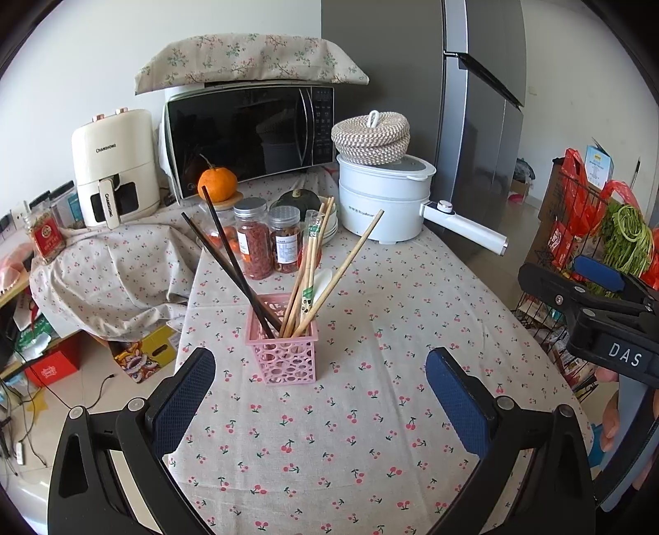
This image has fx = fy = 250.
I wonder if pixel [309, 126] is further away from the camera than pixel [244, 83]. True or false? true
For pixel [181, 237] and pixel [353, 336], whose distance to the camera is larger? pixel [181, 237]
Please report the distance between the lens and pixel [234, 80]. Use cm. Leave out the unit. 42.2
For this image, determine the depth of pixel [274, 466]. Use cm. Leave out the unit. 22.4
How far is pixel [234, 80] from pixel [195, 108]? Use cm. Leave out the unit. 11.1
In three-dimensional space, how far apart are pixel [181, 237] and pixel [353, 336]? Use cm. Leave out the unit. 48.6
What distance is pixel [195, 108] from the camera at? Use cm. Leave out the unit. 41.3
